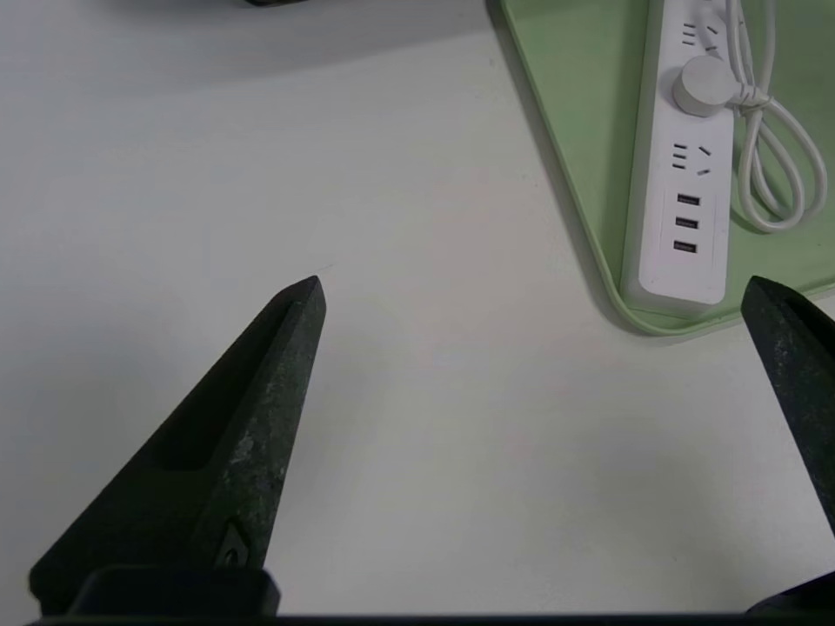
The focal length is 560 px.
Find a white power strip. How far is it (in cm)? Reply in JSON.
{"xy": [676, 236], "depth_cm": 30.2}
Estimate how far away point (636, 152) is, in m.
0.34
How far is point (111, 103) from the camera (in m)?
0.33
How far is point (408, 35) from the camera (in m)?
0.36
